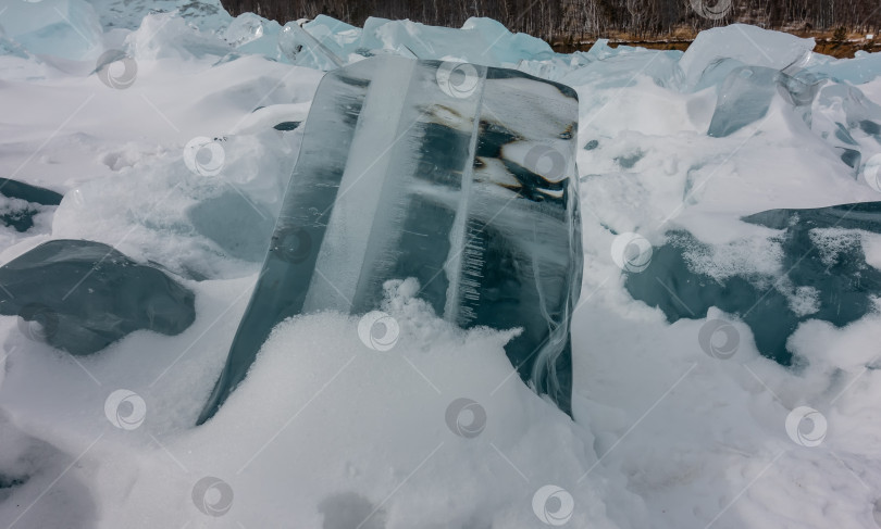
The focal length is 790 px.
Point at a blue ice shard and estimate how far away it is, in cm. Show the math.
Pixel: (431, 209)
Opposite edges: (271, 244), (574, 179)
Size in pixels = √((574 − 271)² + (244 − 179)²) = 310 px
Physical size ≈ 60.0 cm
Distance from the camera = focal length × physical size ÷ size in pixels = 790 × 60.0 ÷ 310 = 152.9 cm
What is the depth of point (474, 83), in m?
1.702
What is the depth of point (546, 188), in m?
1.595
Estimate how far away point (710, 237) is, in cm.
192.4
